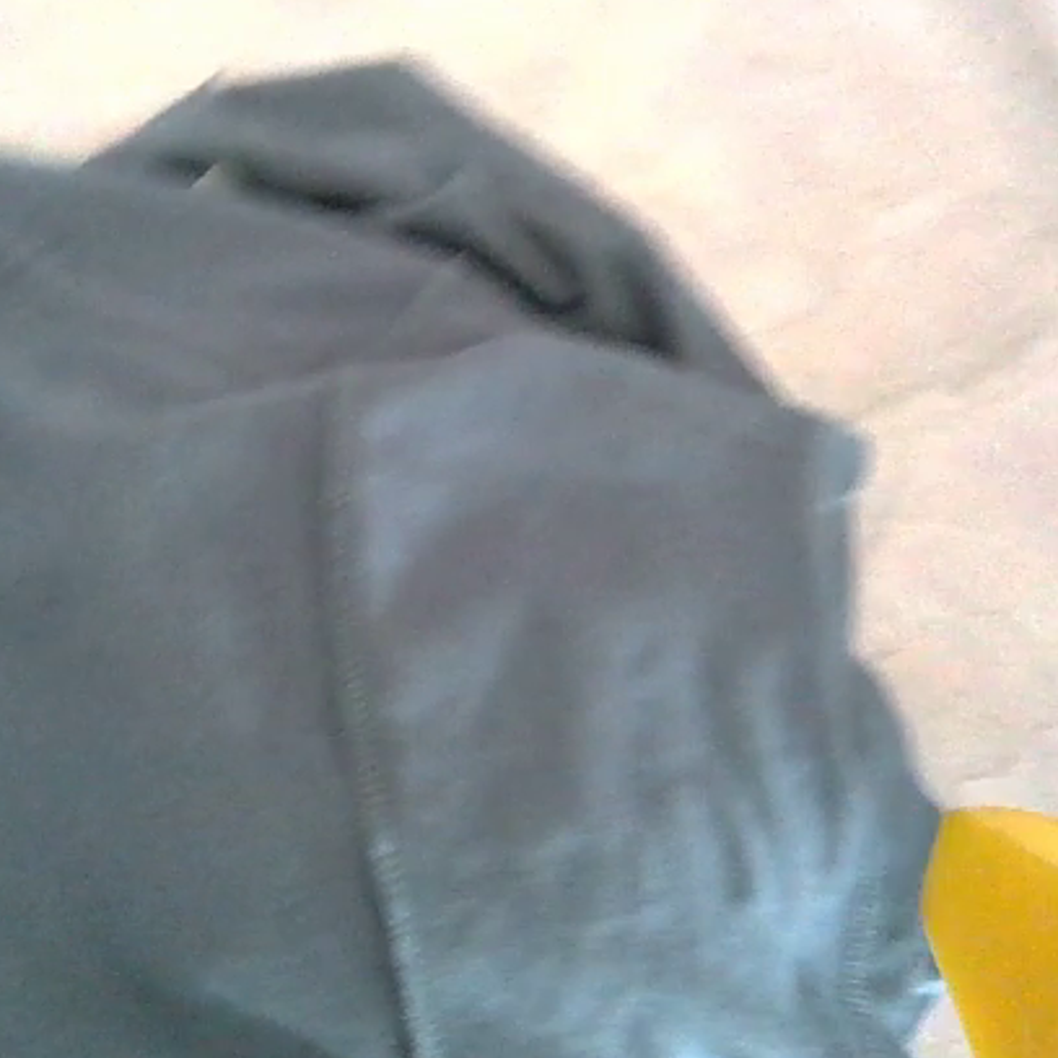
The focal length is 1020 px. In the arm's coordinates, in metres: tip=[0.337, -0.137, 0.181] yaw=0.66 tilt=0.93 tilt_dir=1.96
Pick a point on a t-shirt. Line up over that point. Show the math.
T-shirt: at (239, 636)
Going straight down, the gripper lands at: (222, 906)
Gap right in the picture ≈ -0.001 m
Gap up in the picture ≈ 0.048 m
Picture right, in the arm's axes = (cos(yaw), sin(yaw)) = (cos(0.66), sin(0.66)) = (0.790, 0.613)
Picture up, in the arm's axes = (-sin(yaw), cos(yaw)) = (-0.613, 0.790)
Move = gap right * picture right + gap up * picture up = -0.001 * (0.790, 0.613) + 0.048 * (-0.613, 0.790) = (-0.030, 0.037) m
New position = tip + move = (0.337, -0.137) + (-0.030, 0.037) = (0.307, -0.100) m
Length of the move = sqrt((-0.030)^2 + 0.037^2) = 0.048 m
Lined up before the move (within 0.02 m)? 0.048 >= 0.02, so no
